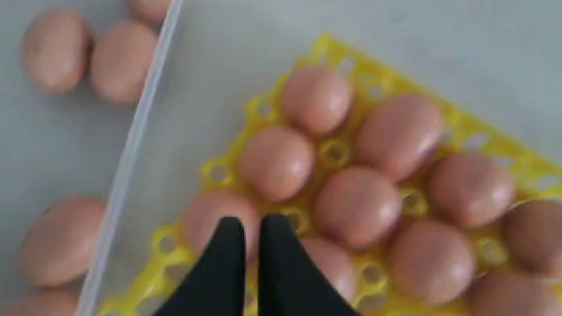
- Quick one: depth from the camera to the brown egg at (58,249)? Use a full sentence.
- In camera coordinates, the brown egg at (58,249) has a depth of 263 millimetres.
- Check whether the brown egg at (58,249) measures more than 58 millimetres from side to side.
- nope
